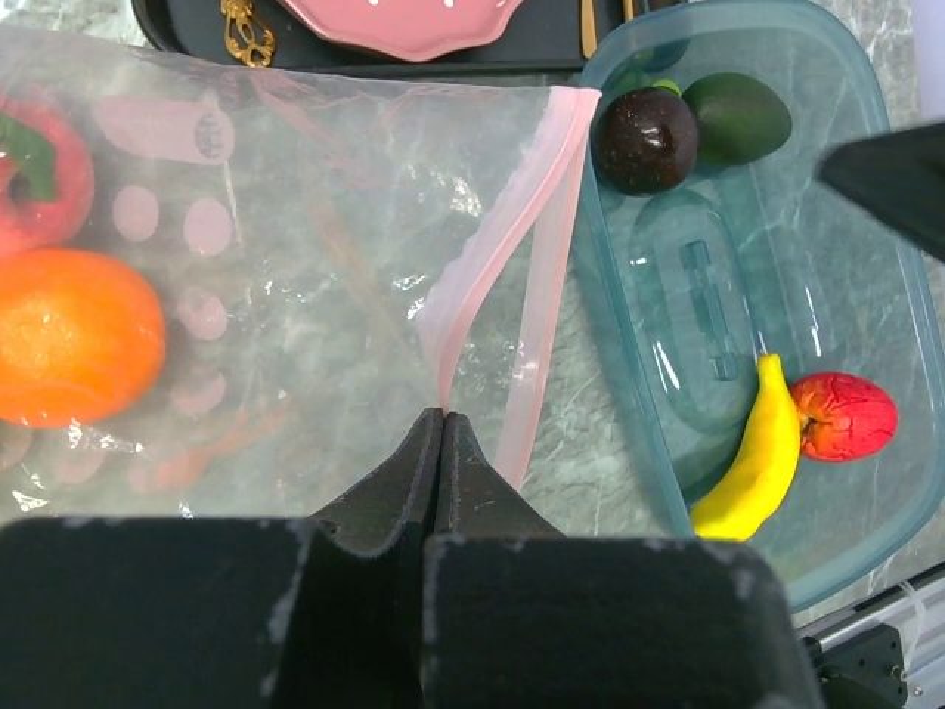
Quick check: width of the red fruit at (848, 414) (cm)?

6.4 centimeters

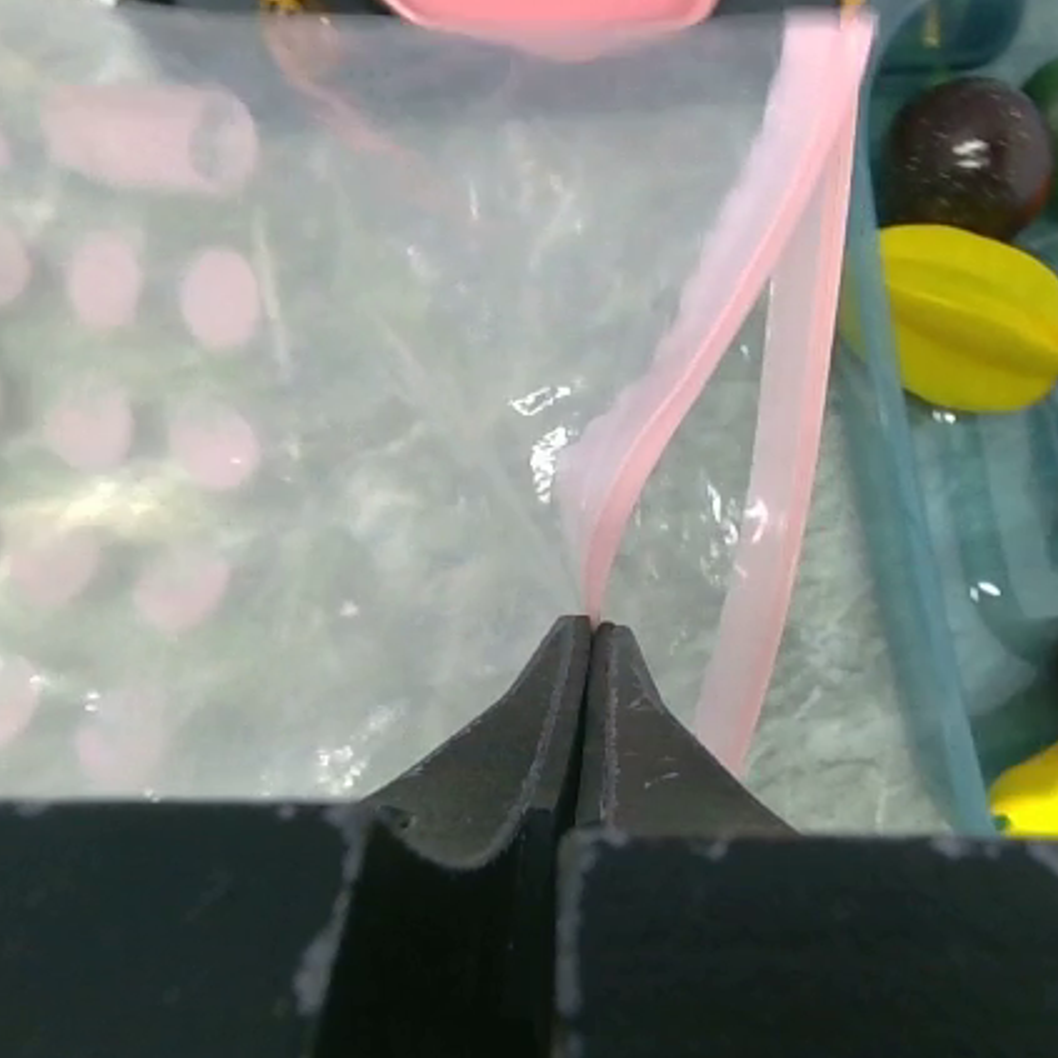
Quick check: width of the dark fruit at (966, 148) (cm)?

6.0 centimeters

